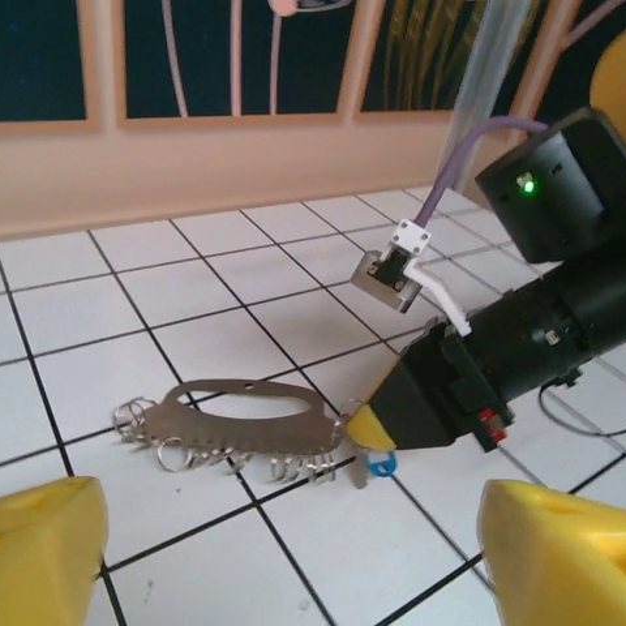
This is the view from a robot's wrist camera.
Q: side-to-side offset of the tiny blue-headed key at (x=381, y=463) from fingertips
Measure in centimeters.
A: 6.5 centimeters right to line up with the tiny blue-headed key at (x=381, y=463).
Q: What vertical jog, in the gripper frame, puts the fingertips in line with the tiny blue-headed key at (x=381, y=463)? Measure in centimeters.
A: The up/down move of the end effector in its own frame that lines it up with the tiny blue-headed key at (x=381, y=463) is 17.9 centimeters down.
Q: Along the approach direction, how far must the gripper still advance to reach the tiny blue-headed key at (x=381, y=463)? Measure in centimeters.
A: The tiny blue-headed key at (x=381, y=463): 20.7 centimeters.
